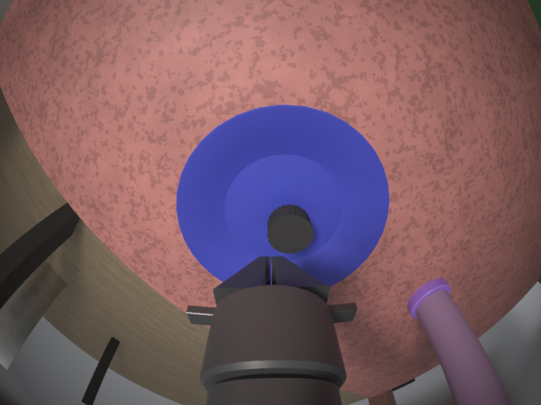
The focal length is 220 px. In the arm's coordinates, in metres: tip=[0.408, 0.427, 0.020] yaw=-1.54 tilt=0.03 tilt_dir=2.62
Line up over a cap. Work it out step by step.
Cap: at (289, 229)
Going straight down, the gripper lands at: (271, 208)
Gap right in the picture ~ 0.019 m
Gap up in the picture ~ -0.012 m
Picture right, in the arm's axes = (cos(yaw), sin(yaw)) = (cos(-1.54), sin(-1.54)) = (0.031, -1.000)
Picture up, in the arm's axes = (-sin(yaw), cos(yaw)) = (1.000, 0.031)
Move = gap right * picture right + gap up * picture up = 0.019 * (0.031, -1.000) + (-0.012) * (1.000, 0.031) = (-0.011, -0.019) m
Goal = tip + move = (0.408, 0.427) + (-0.011, -0.019) = (0.397, 0.408) m
Distance to move = sqrt((-0.011)**2 + (-0.019)**2) = 0.022 m
Already lined up (within 0.02 m)? 0.022 >= 0.02, so no
